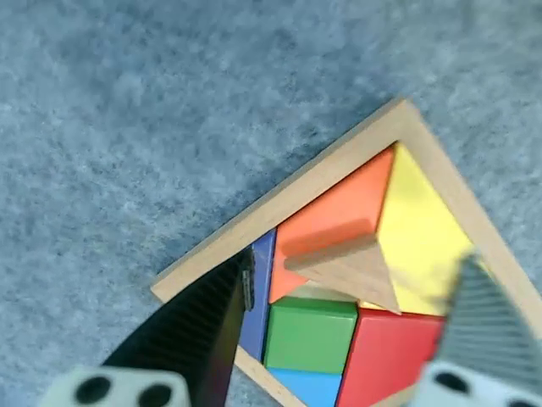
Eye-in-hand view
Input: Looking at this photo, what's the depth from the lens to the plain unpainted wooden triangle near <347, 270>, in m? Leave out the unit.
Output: 0.142
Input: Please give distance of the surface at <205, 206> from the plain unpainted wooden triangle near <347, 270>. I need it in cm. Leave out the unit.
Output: 5.9
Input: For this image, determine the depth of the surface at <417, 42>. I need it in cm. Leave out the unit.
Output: 12.3
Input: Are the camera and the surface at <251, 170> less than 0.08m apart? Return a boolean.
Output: false
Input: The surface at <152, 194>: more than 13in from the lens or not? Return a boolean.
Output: false
